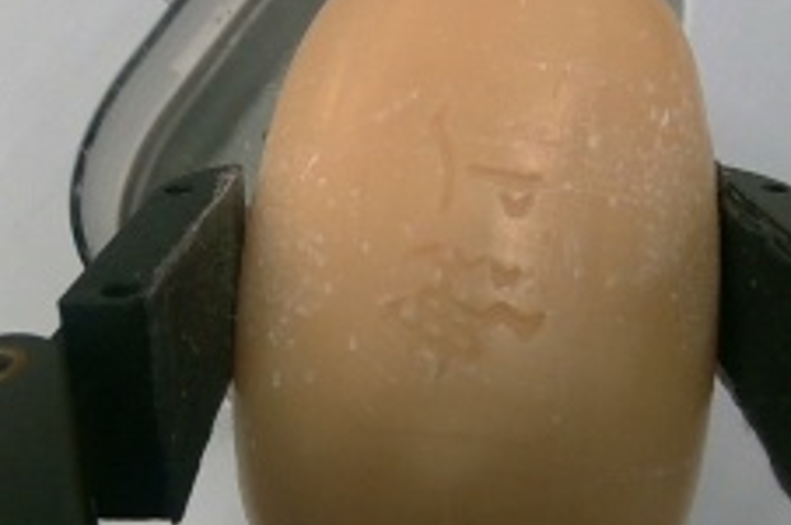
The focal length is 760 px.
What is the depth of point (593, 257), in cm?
8.3
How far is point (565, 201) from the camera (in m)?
0.08
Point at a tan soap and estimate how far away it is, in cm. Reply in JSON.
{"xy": [477, 288], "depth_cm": 8.1}
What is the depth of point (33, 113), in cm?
20.1
